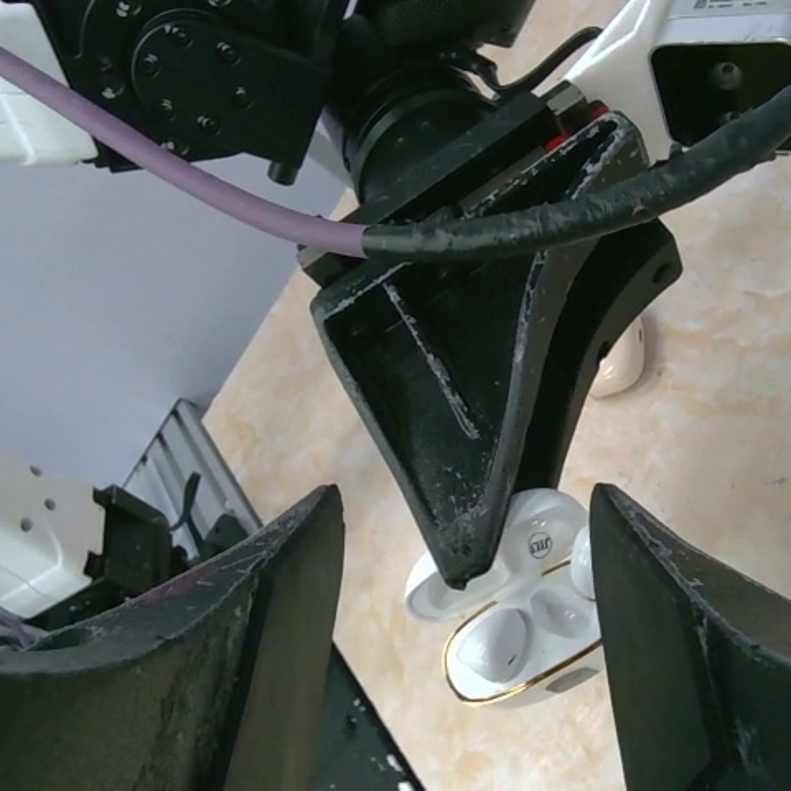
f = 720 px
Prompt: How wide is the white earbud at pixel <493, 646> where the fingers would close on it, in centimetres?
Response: 1.8 centimetres

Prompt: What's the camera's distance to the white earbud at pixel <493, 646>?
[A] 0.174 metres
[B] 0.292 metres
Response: [A] 0.174 metres

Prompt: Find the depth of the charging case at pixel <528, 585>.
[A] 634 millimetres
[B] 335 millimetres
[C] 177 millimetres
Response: [C] 177 millimetres

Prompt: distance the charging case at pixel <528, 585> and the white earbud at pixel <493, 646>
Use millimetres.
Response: 17 millimetres

